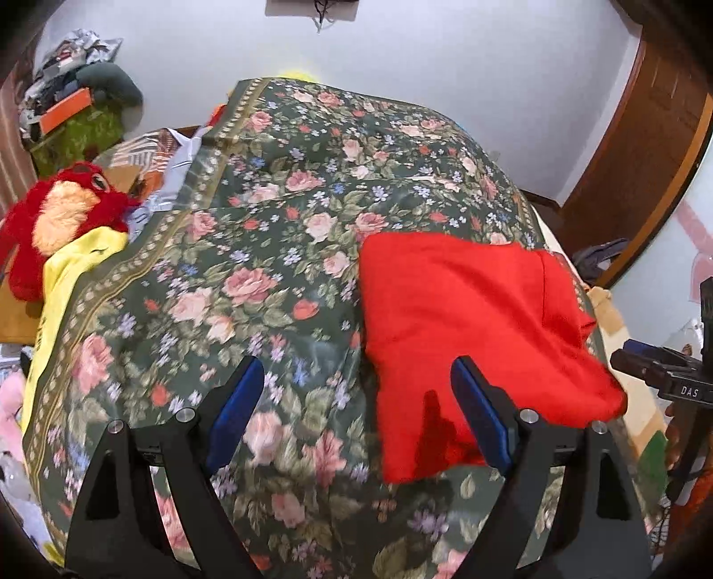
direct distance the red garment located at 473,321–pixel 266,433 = 19.0 cm
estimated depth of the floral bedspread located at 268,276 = 32.0 cm
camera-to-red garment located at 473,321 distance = 18.6 cm
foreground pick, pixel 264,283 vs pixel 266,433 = pixel 266,433
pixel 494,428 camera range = 6.8 cm
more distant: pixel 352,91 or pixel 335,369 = pixel 352,91
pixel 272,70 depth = 95.3 cm
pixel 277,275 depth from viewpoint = 32.2 cm
